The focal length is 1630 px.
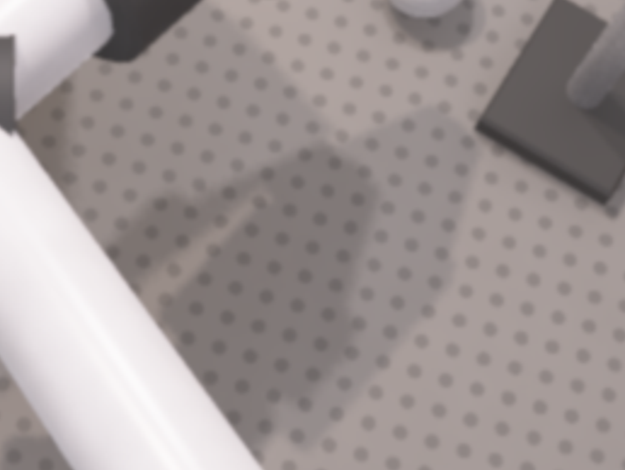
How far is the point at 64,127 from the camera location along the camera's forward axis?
0.76 meters

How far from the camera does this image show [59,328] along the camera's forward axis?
47.0 cm

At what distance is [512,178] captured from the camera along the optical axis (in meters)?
0.79

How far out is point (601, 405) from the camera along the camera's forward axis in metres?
0.76

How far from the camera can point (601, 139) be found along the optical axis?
0.78 m
